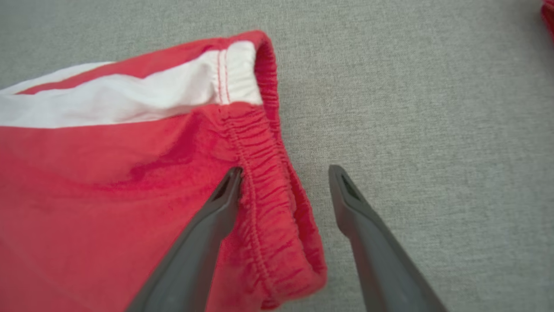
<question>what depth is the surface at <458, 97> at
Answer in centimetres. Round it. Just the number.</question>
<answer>12</answer>
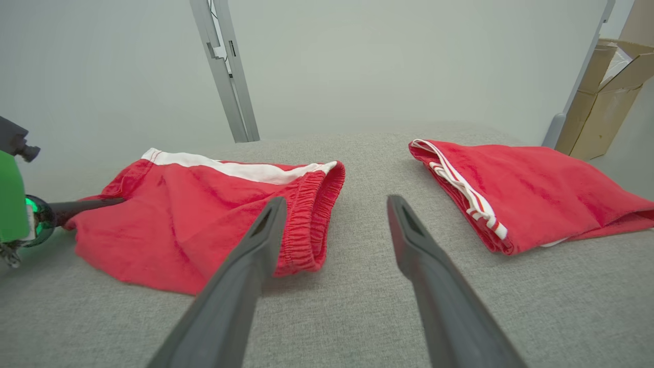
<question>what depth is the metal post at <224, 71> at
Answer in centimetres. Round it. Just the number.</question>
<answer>64</answer>
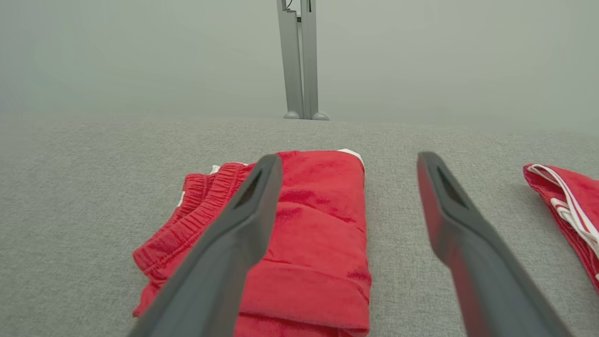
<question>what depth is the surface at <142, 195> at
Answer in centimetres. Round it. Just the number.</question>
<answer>35</answer>
